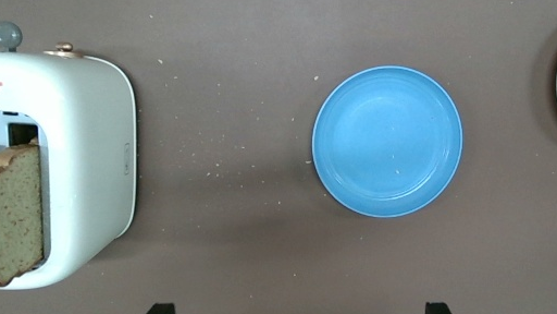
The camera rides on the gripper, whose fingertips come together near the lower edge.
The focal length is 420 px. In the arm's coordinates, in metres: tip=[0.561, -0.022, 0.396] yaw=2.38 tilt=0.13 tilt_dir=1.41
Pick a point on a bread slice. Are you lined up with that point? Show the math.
Bread slice: at (10, 202)
Where the gripper would land: (297, 139)
Offset right in the picture ≈ -0.239 m
Offset up in the picture ≈ -0.008 m
Picture right, in the arm's axes = (cos(yaw), sin(yaw)) = (cos(2.38), sin(2.38)) = (-0.724, 0.690)
Picture up, in the arm's axes = (-sin(yaw), cos(yaw)) = (-0.690, -0.724)
Move = offset right * picture right + offset up * picture up = -0.239 * (-0.724, 0.690) + (-0.008) * (-0.690, -0.724) = (0.179, -0.159) m
Target = tip + move = (0.561, -0.022) + (0.179, -0.159) = (0.740, -0.181) m
Distance to move = sqrt(0.179^2 + (-0.159)^2) = 0.239 m
Lined up (within 0.02 m)? 0.239 >= 0.02, so no
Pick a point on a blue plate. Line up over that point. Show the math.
Blue plate: at (386, 130)
Where the gripper would land: (297, 139)
Offset right in the picture ≈ 0.118 m
Offset up in the picture ≈ 0.009 m
Picture right, in the arm's axes = (cos(yaw), sin(yaw)) = (cos(2.38), sin(2.38)) = (-0.724, 0.690)
Picture up, in the arm's axes = (-sin(yaw), cos(yaw)) = (-0.690, -0.724)
Move = offset right * picture right + offset up * picture up = 0.118 * (-0.724, 0.690) + 0.009 * (-0.690, -0.724) = (-0.092, 0.075) m
Target = tip + move = (0.561, -0.022) + (-0.092, 0.075) = (0.469, 0.053) m
Distance to move = sqrt((-0.092)^2 + 0.075^2) = 0.119 m
Lined up before moving (within 0.02 m)? 0.119 >= 0.02, so no
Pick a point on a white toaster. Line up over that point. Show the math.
White toaster: at (72, 98)
Where the gripper would land: (297, 139)
Offset right in the picture ≈ -0.204 m
Offset up in the picture ≈ 0.072 m
Picture right, in the arm's axes = (cos(yaw), sin(yaw)) = (cos(2.38), sin(2.38)) = (-0.724, 0.690)
Picture up, in the arm's axes = (-sin(yaw), cos(yaw)) = (-0.690, -0.724)
Move = offset right * picture right + offset up * picture up = -0.204 * (-0.724, 0.690) + 0.072 * (-0.690, -0.724) = (0.098, -0.193) m
Target = tip + move = (0.561, -0.022) + (0.098, -0.193) = (0.659, -0.215) m
Distance to move = sqrt(0.098^2 + (-0.193)^2) = 0.216 m
Lined up before moving (within 0.02 m)? 0.216 >= 0.02, so no
